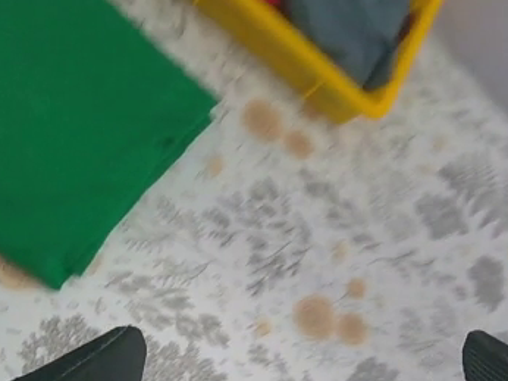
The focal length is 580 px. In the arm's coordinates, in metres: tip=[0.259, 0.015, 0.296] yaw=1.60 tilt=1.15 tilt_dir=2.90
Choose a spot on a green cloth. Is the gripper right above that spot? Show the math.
Green cloth: pixel (3, 91)
Spot straight below the gripper: (83, 366)
Offset right in the picture ~ -0.069 m
Offset up in the picture ~ 0.184 m
Picture right, in the arm's axes = (cos(yaw), sin(yaw)) = (cos(1.60), sin(1.60)) = (-0.029, 1.000)
Picture up, in the arm's axes = (-sin(yaw), cos(yaw)) = (-1.000, -0.029)
Move = offset right * picture right + offset up * picture up = -0.069 * (-0.029, 1.000) + 0.184 * (-1.000, -0.029) = (-0.182, -0.074) m
Target = tip + move = (0.259, 0.015) + (-0.182, -0.074) = (0.077, -0.059) m
Distance to move = sqrt((-0.182)**2 + (-0.074)**2) = 0.196 m
Lined up (within 0.02 m)? 0.196 >= 0.02, so no
